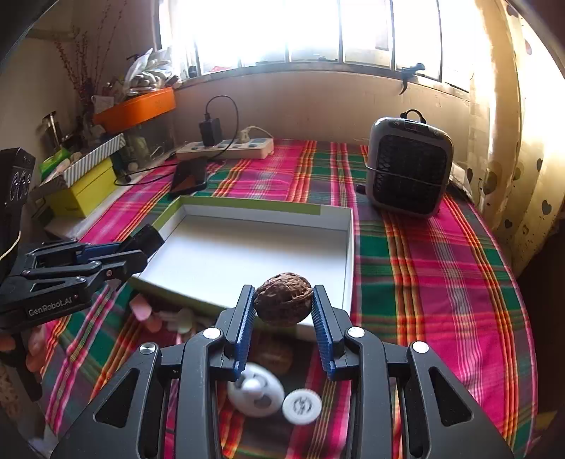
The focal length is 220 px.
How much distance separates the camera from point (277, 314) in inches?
4.02

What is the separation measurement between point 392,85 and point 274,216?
0.47 meters

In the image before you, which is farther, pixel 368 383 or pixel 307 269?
pixel 307 269

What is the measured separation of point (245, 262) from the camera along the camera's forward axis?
0.23 metres

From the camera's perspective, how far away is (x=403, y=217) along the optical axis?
0.906 ft

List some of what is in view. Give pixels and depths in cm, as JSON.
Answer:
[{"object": "white cap", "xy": [302, 406], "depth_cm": 11.3}, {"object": "white round toy", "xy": [256, 392], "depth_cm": 12.1}, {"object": "brown walnut", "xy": [283, 298], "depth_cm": 10.1}, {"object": "grey heater", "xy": [410, 170], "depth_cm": 23.0}]

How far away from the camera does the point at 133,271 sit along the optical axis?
144 mm

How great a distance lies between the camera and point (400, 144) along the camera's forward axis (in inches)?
8.61

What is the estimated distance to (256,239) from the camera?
10.28 inches

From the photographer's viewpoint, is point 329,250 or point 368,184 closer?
point 329,250

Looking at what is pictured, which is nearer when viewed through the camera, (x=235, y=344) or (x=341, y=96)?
(x=235, y=344)

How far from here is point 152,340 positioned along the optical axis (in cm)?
16.8

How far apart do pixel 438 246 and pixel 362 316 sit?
0.16 meters

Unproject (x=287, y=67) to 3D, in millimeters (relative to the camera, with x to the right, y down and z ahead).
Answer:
(15, -443, 443)

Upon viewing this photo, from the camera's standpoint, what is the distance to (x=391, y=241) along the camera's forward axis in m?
0.24

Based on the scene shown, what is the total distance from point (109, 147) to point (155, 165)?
158 millimetres

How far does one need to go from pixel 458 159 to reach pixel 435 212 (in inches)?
16.11

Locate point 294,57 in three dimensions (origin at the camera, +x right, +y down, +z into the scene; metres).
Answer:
(0.034, -0.475, 0.429)
